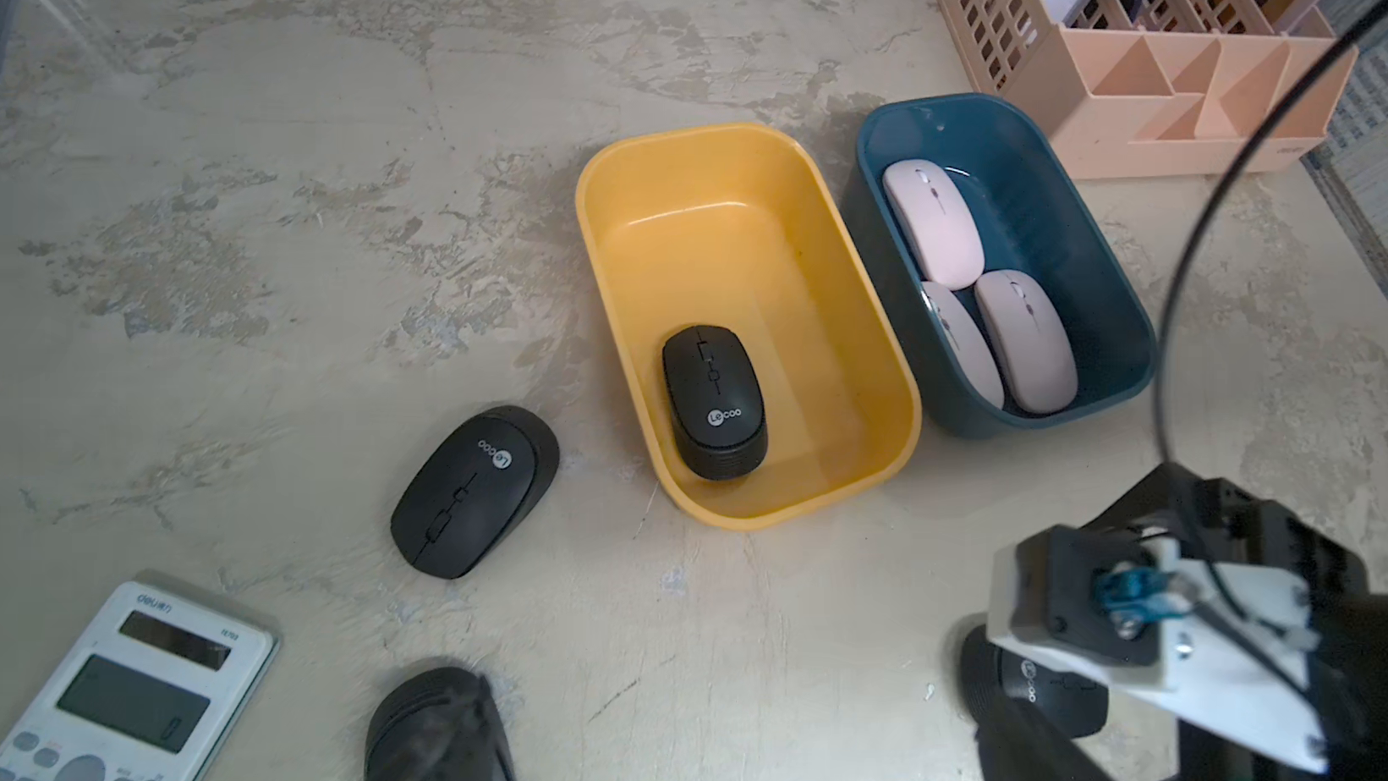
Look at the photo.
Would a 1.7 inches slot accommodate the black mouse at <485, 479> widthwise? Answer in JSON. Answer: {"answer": false}
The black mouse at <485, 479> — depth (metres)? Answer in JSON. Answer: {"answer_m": 0.307}
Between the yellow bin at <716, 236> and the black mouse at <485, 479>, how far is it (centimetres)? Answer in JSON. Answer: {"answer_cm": 22.4}
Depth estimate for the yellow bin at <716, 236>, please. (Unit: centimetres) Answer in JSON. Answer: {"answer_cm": 42.0}
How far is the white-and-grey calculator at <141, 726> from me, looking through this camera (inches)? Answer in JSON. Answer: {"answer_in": 10.1}
